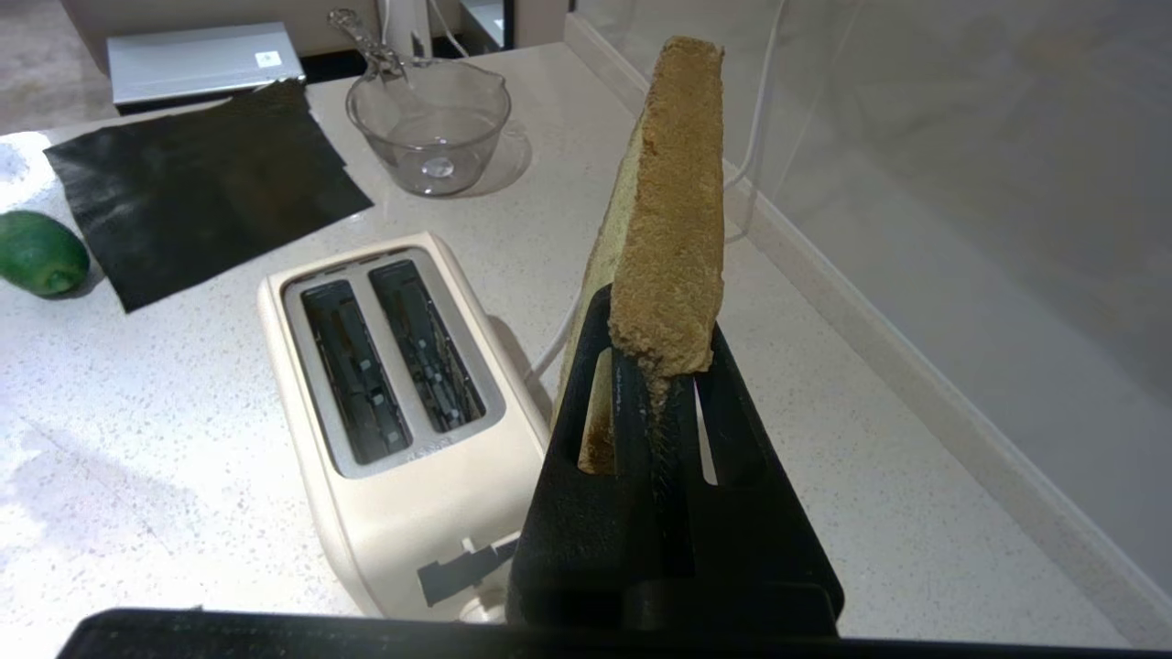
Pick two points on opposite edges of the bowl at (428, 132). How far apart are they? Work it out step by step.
Real span: about 16.0 cm
Edge pixels: (428, 59), (428, 196)
Apparent span = 196 - 59 = 137 px
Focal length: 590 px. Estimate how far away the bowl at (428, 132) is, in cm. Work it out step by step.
Distance = focal length * real span / apparent span = 590 * 16.0 / 137 = 68.9 cm
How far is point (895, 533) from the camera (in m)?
0.487
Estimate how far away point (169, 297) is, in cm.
54.3
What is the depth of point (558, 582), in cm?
7.1
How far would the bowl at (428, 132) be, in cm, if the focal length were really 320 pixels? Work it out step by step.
Distance = focal length * real span / apparent span = 320 * 16.0 / 137 = 37.4 cm
